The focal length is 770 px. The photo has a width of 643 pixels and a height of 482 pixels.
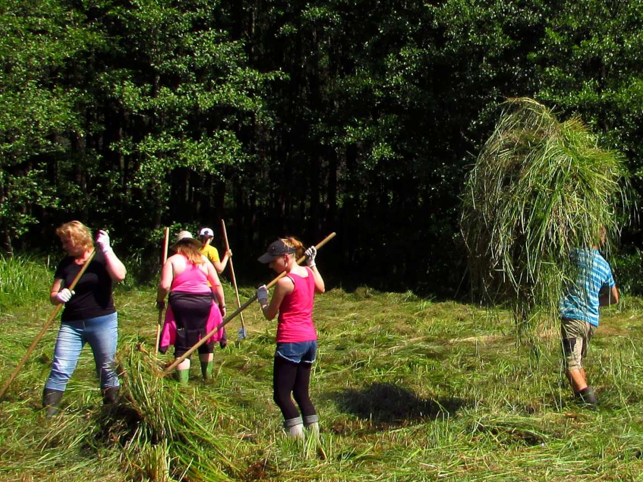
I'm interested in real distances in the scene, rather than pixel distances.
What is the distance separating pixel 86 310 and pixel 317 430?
197cm

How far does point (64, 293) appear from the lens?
18.8 feet

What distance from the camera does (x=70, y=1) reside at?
49.3 feet

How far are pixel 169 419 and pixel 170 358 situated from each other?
2.60 meters

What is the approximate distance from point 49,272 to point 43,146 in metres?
2.17

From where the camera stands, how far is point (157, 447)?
4.85m

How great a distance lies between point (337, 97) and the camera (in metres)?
17.1

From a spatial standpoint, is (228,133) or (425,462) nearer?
(425,462)

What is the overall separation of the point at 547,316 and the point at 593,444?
1.02m

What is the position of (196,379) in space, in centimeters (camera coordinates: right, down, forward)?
(-121, 134, 757)

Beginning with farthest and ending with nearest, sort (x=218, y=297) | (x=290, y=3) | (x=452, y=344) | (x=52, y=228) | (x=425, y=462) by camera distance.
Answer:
(x=52, y=228)
(x=290, y=3)
(x=452, y=344)
(x=218, y=297)
(x=425, y=462)

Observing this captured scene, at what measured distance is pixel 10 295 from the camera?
12.0 m

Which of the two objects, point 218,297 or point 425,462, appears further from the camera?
point 218,297

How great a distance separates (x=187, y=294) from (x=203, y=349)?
2.34 feet

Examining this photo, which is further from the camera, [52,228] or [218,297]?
[52,228]

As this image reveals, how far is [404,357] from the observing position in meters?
8.52

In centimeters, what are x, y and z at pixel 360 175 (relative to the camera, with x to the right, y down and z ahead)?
(81, -134, 1582)

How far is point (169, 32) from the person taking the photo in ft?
50.1

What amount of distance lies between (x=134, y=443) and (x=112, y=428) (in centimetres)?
28

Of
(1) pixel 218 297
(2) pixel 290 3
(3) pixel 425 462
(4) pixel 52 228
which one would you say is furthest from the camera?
(4) pixel 52 228

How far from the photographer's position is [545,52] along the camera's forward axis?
42.4 feet

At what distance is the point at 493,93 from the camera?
13814 millimetres

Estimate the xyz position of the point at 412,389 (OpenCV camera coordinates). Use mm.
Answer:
(844, 1376, 7120)
